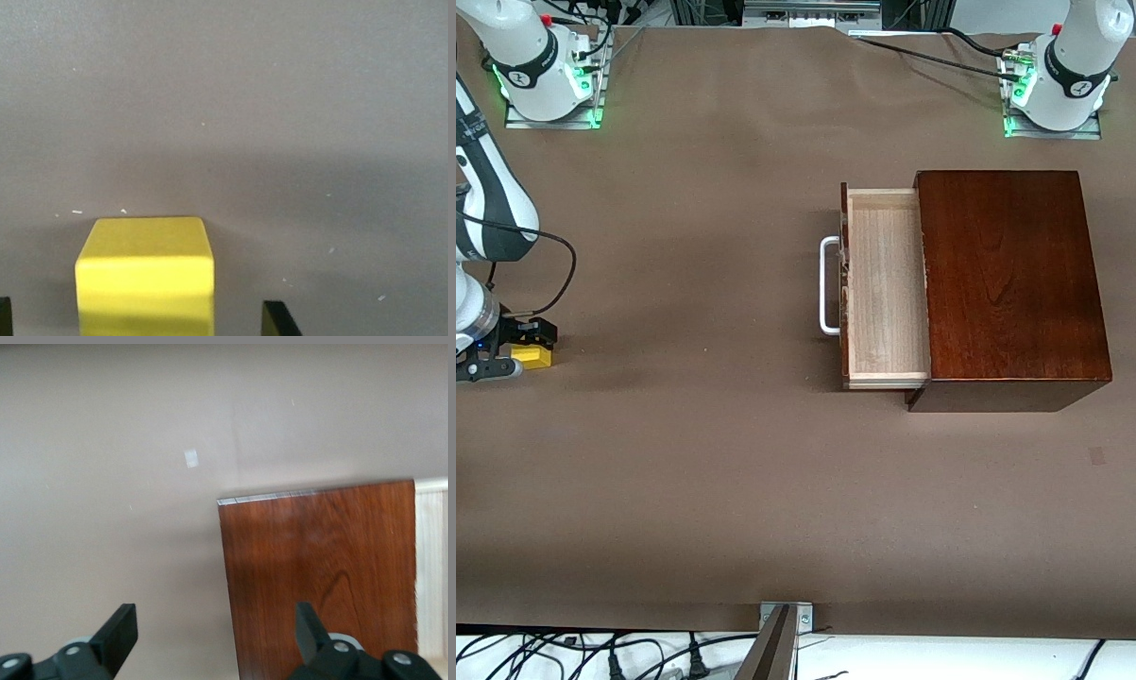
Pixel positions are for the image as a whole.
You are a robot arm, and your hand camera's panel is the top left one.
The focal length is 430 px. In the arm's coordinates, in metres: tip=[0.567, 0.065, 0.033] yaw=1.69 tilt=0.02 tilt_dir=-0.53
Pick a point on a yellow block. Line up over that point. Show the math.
Yellow block: at (145, 298)
Spot straight below the gripper: (140, 311)
Gap right in the image ≈ 0.002 m
Gap up in the image ≈ 0.009 m
Image right, in the arm's axes = (cos(yaw), sin(yaw)) = (cos(1.69), sin(1.69)) = (-0.119, 0.993)
Image up, in the arm's axes = (-sin(yaw), cos(yaw)) = (-0.993, -0.119)
Move = gap right × image right + gap up × image up = 0.002 × (-0.119, 0.993) + 0.009 × (-0.993, -0.119) = (-0.009, 0.001) m
Goal = tip + move = (0.567, 0.065) + (-0.009, 0.001) = (0.558, 0.066) m
Distance to move = √((-0.009)² + 0.001²) = 0.009 m
Lined up to begin with (within 0.02 m)? 0.009 < 0.02, so yes
